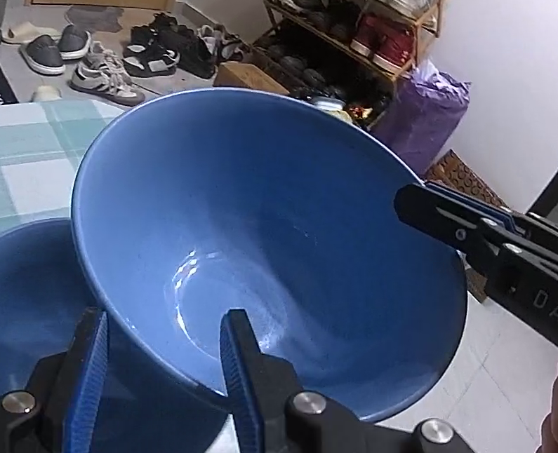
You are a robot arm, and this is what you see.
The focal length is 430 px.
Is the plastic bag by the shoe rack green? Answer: No, it's purple.
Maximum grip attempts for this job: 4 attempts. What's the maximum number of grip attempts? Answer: 4 attempts
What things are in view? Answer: Two blue bowls, checked cloth, shoes, shoe rack, purple bag, black gripper
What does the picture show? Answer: A black gripper holds a tilted blue bowl near another blue bowl on a checked cloth, with shoes and a shoe rack behind.
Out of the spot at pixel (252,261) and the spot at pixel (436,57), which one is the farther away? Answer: The farther one is the spot at pixel (436,57).
